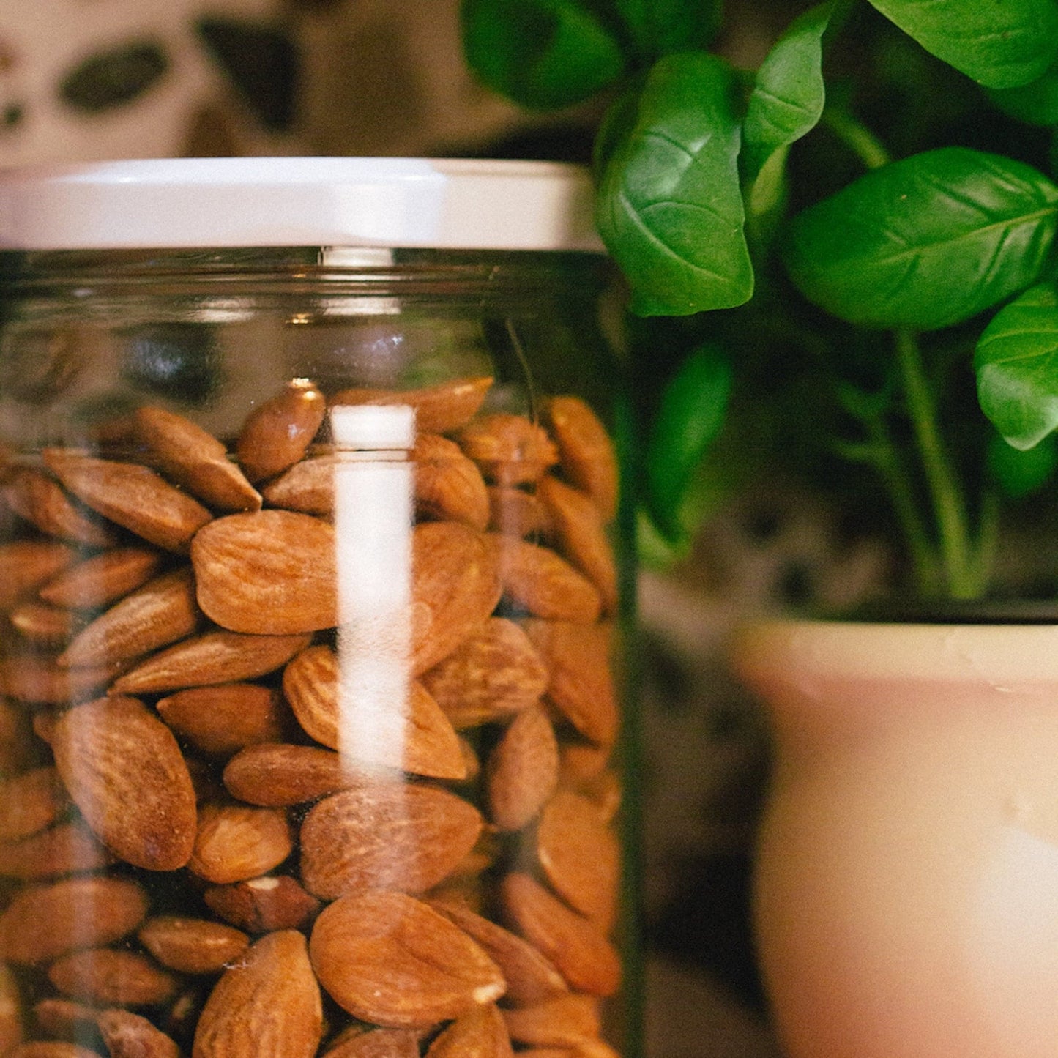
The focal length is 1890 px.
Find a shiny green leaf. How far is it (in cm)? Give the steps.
Pixel: (678, 192)
Endpoints: (678, 54), (678, 314)
Size in the image = 314 - 54 = 260 px
Actual size: about 3.6 cm
Depth = focal length * actual size / size in the image = 1890 * 3.6 / 260 = 26.2 cm
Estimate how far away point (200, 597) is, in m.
0.26
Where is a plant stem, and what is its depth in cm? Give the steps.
Pixel: (936, 472)
Endpoints: (903, 330), (968, 597)
Size in the image = sqrt((968 - 903)^2 + (597 - 330)^2) = 275 px
Actual size: about 4.7 cm
Depth = focal length * actual size / size in the image = 1890 * 4.7 / 275 = 32.3 cm
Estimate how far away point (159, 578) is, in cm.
26.5
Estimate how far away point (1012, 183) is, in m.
0.27
